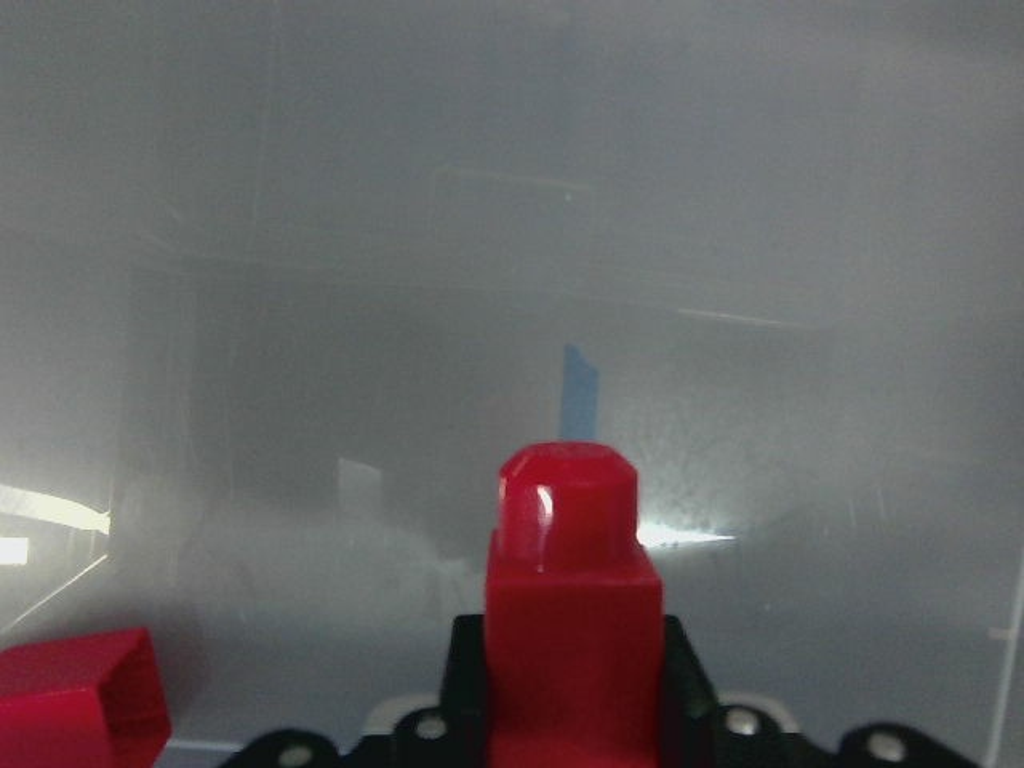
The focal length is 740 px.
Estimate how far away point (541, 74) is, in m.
0.193
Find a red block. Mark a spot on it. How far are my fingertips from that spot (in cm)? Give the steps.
Where the fingertips would meet: pixel (573, 652), depth ≈ 16.0 cm
Red block: pixel (573, 628), depth ≈ 13.6 cm
Ahead = object depth - fingertip depth = 13.6 - 16.0 = -2.4 cm
Right of the fingertips ≈ -0.2 cm
Down from the fingertips ≈ -1.3 cm
Total distance = √(ahead² + right² + down²) = √((-2.4)² + (-0.2)² + (-1.3)²) = 2.7 cm
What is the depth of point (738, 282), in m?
0.203
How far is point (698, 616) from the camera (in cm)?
21.1
